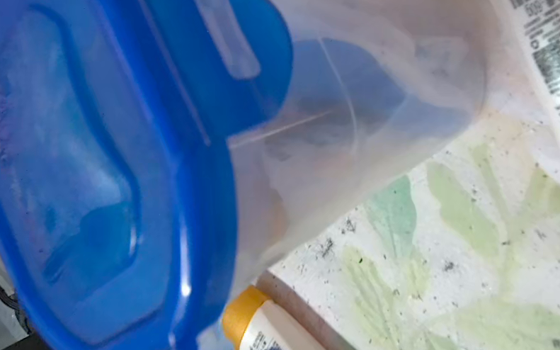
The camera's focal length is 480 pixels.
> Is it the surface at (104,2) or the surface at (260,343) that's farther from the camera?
The surface at (260,343)
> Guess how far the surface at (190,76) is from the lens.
About 3.0 inches
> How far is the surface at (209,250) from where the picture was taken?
About 3.1 inches
